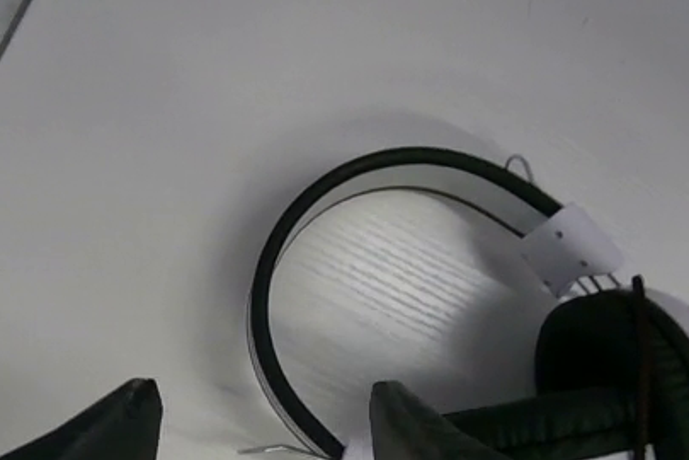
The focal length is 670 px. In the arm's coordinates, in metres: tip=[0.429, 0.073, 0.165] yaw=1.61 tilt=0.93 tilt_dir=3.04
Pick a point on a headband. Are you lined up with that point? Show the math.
Headband: at (419, 161)
Going straight down, the gripper lands at: (214, 365)
Offset right in the image ≈ 0.084 m
Offset up in the image ≈ 0.086 m
Image right, in the arm's axes = (cos(yaw), sin(yaw)) = (cos(1.61), sin(1.61)) = (-0.039, 0.999)
Image up, in the arm's axes = (-sin(yaw), cos(yaw)) = (-0.999, -0.039)
Move = offset right · image right + offset up · image up = 0.084 · (-0.039, 0.999) + 0.086 · (-0.999, -0.039) = (-0.089, 0.081) m
Target = tip + move = (0.429, 0.073) + (-0.089, 0.081) = (0.340, 0.154) m
Length of the move = √((-0.089)² + 0.081²) = 0.120 m
Lined up (within 0.02 m)? 0.120 ≥ 0.02, so no
